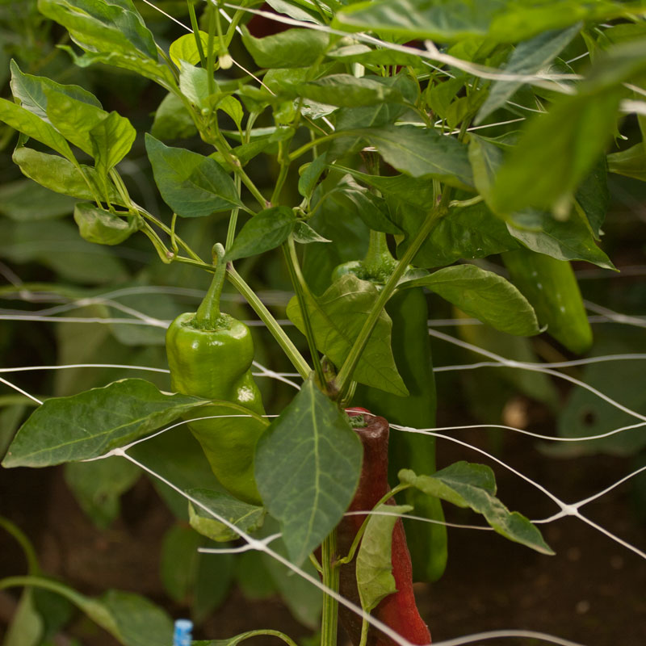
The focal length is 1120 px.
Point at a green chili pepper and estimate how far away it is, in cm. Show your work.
Location: (408, 406)
Endpoints: (383, 234), (432, 578)
Size in the image = sqrt((432 - 383)^2 + (578 - 234)^2) = 347 px
Physical size: about 20.3 cm
Distance = focal length * physical size / size in the image = 1120 * 20.3 / 347 = 65.5 cm
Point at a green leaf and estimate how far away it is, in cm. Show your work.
Location: (308, 470)
Endpoints: (299, 564), (312, 379)
Size in the image = sqrt((312 - 299)^2 + (564 - 379)^2) = 185 px
Physical size: about 8.0 cm
Distance = focal length * physical size / size in the image = 1120 * 8.0 / 185 = 48.4 cm
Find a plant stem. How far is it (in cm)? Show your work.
Location: (384, 297)
Endpoints: (339, 397), (446, 190)
Size in the image = sqrt((446 - 339)^2 + (397 - 190)^2) = 233 px
Physical size: about 11.3 cm
Distance = focal length * physical size / size in the image = 1120 * 11.3 / 233 = 54.3 cm
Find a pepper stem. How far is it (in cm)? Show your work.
Location: (213, 294)
Endpoints: (206, 329), (221, 245)
Size in the image = sqrt((221 - 206)^2 + (329 - 245)^2) = 85 px
Physical size: about 4.3 cm
Distance = focal length * physical size / size in the image = 1120 * 4.3 / 85 = 56.7 cm
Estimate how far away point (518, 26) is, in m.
0.40
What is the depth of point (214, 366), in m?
0.56
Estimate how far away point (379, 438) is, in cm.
55.8
